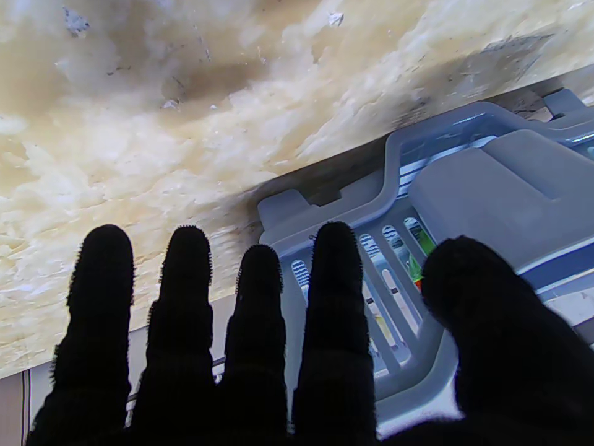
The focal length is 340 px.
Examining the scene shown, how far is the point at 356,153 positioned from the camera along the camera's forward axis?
1.061ft

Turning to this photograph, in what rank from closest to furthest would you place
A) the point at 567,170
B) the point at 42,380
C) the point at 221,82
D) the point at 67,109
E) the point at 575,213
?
1. the point at 67,109
2. the point at 221,82
3. the point at 575,213
4. the point at 567,170
5. the point at 42,380

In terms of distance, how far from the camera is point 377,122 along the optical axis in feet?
0.951

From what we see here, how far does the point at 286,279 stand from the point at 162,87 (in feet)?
0.557

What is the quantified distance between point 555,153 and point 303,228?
183 millimetres

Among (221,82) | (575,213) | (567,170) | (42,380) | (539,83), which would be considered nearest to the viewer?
(221,82)

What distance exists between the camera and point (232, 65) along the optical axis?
180 millimetres

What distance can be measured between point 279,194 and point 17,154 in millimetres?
207

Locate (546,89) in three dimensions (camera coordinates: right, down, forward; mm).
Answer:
(246, -133, 368)

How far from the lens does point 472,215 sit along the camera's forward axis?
23.9cm

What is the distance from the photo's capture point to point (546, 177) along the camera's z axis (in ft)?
0.797

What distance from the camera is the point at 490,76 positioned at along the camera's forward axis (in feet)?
0.980

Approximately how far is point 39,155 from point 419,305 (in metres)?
0.268

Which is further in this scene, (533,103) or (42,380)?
(42,380)

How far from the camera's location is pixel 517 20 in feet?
0.815

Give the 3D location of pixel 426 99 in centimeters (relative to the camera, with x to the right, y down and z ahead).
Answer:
(10.4, -10.0, 29.0)

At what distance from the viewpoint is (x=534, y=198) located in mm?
233

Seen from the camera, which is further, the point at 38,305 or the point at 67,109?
the point at 38,305

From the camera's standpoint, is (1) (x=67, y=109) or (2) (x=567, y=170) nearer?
(1) (x=67, y=109)

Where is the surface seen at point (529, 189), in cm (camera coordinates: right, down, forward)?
(14.9, -2.2, 23.9)

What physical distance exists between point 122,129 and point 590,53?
1.337 ft

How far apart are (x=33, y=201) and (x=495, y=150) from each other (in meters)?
0.329

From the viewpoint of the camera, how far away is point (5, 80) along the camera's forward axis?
0.436 ft
